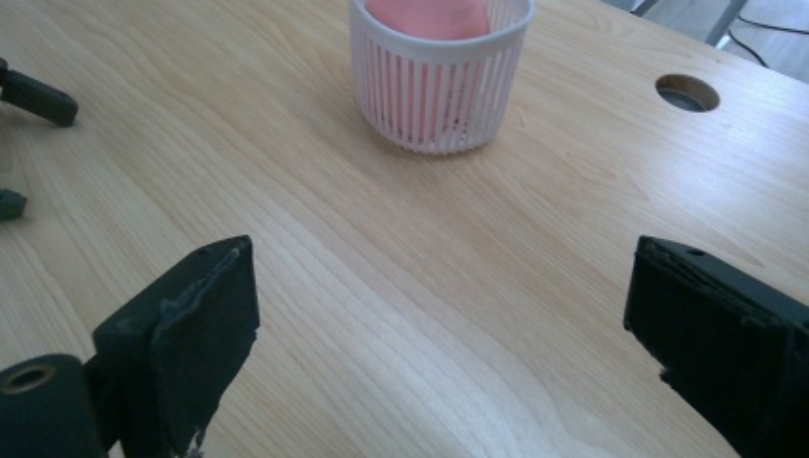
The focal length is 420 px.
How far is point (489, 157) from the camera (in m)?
0.29
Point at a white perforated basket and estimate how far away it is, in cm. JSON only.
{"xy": [434, 83], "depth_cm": 22.7}
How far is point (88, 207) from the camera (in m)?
0.26
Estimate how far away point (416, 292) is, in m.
0.23
